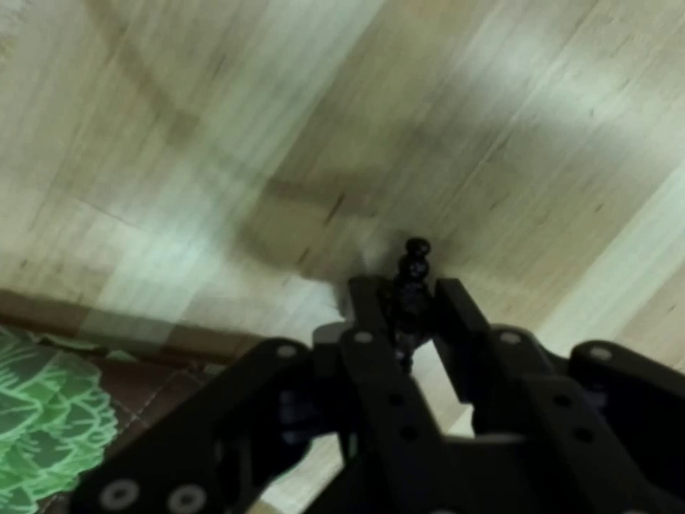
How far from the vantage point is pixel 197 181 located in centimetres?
15.8

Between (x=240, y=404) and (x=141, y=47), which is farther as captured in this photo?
(x=141, y=47)

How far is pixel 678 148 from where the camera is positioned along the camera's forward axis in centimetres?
16.8

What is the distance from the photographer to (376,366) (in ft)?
0.370

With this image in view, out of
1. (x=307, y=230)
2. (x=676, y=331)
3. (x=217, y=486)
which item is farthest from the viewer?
(x=676, y=331)

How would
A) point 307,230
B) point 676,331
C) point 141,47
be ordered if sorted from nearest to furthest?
point 141,47 < point 307,230 < point 676,331

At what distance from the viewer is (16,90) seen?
0.473 ft

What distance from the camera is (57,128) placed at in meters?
0.149

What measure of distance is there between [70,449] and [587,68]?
19.0 cm

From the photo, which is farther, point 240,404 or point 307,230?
point 307,230

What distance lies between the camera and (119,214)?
15.9 centimetres

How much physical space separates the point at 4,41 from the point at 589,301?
0.644ft

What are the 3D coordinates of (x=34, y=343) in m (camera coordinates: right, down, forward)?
(-0.093, 0.026, 0.154)

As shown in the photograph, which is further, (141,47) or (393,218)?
(393,218)

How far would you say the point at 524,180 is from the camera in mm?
166

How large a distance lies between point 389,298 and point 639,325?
0.091m

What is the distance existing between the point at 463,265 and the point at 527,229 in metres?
0.023

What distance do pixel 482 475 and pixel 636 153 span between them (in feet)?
0.409

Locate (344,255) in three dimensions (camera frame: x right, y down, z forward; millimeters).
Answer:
(1, -1, 169)

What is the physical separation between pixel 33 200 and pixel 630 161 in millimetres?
184

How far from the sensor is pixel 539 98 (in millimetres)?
159

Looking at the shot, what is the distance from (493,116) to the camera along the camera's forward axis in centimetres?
15.9

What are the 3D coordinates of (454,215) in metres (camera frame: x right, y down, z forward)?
(0.035, -0.013, 0.168)
